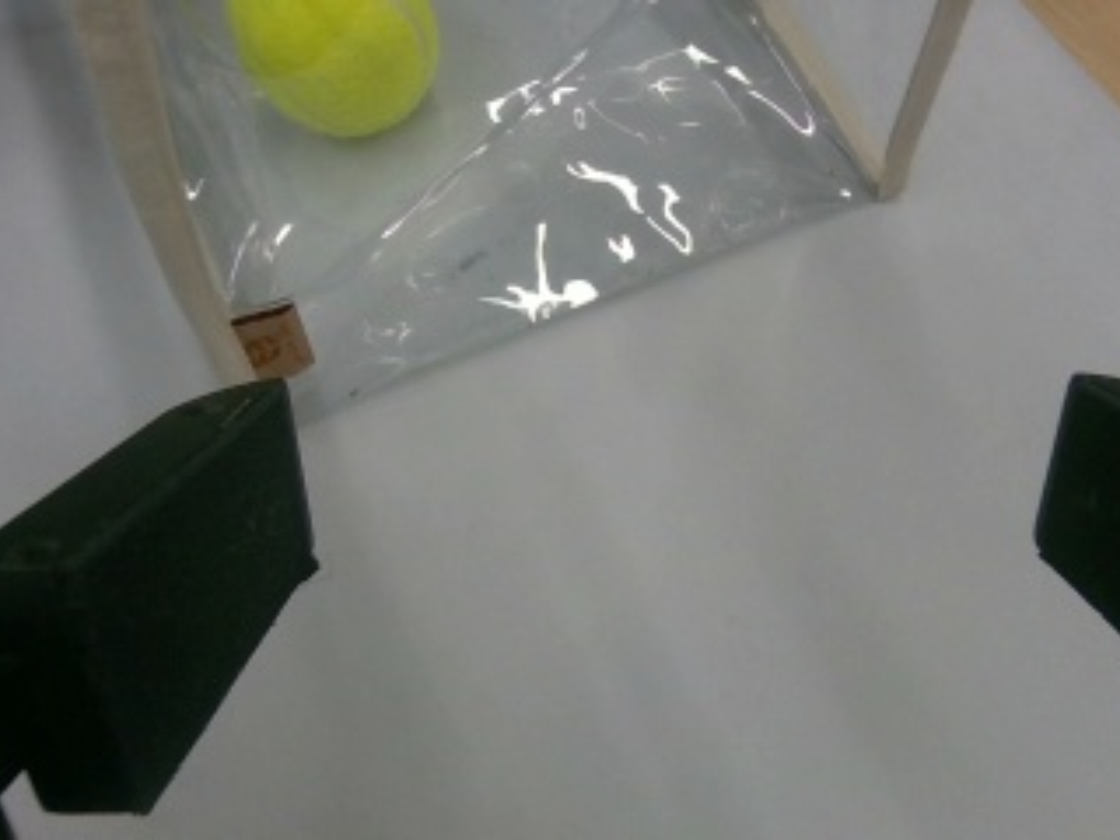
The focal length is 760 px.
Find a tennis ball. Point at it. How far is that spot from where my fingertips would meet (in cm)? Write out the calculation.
Where the fingertips would meet: pixel (677, 478), depth ≈ 11.2 cm
Tennis ball: pixel (337, 57), depth ≈ 24.2 cm
Ahead = object depth - fingertip depth = 24.2 - 11.2 = 13.0 cm
Right of the fingertips ≈ -9.8 cm
Down from the fingertips ≈ -12.5 cm
Straight-line distance = √(ahead² + right² + down²) = √(13.0² + (-9.8)² + (-12.5)²) = 20.5 cm
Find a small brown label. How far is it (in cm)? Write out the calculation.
Position in the image: (271, 330)
Edge pixels: (248, 355), (302, 329)
Apparent size = √((302 - 248)² + (355 - 329)²) = 60 px
True size ≈ 1.6 cm
Distance from the camera = focal length · true size / apparent size = 760 · 1.6 / 60 = 20.3 cm
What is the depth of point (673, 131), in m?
0.29
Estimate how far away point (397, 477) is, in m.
0.24
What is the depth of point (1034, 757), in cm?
22.0
